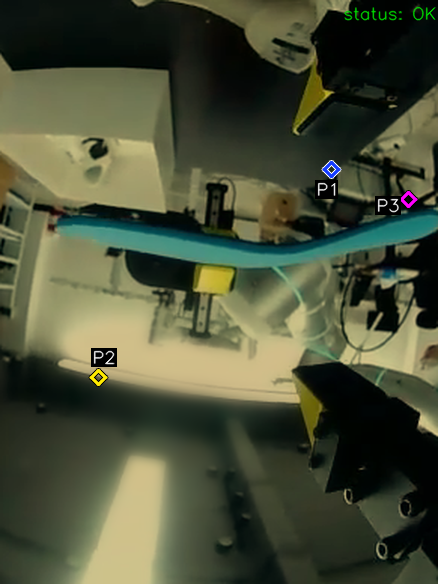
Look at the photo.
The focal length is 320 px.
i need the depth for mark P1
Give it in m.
0.7 metres
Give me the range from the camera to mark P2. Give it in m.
4.6 metres
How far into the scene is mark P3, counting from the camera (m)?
2.2 metres
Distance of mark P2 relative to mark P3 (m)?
4.6 metres
